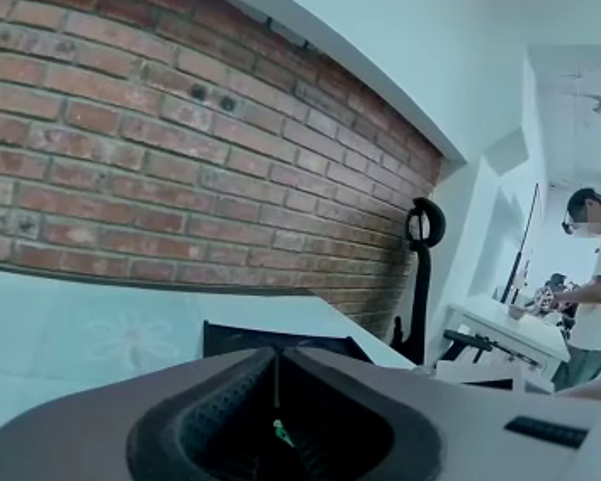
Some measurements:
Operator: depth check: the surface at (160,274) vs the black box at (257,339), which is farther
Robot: surface at (160,274)
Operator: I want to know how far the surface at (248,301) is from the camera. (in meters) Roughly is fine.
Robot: 0.60
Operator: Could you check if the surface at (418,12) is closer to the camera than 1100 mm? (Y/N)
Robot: Y
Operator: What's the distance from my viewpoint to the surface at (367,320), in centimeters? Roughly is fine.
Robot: 113
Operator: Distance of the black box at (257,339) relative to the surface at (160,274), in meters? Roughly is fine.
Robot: 0.32
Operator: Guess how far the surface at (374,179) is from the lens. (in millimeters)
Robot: 881
